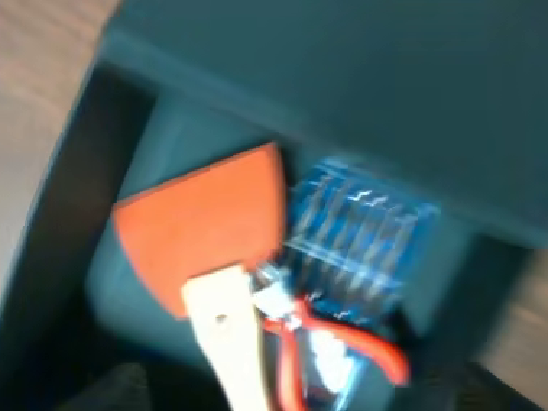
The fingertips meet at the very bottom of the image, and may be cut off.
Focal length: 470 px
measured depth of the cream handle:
246 mm
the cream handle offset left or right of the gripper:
43 mm left
